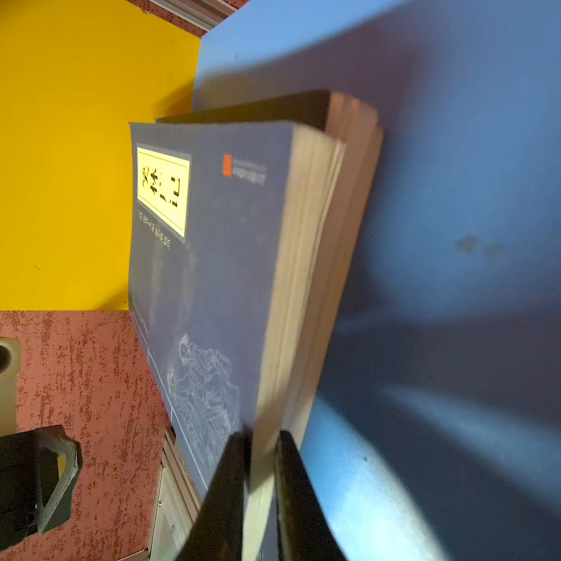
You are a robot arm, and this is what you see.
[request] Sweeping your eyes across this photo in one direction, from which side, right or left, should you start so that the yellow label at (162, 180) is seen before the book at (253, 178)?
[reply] left
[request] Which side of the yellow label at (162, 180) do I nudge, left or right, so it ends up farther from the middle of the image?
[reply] right
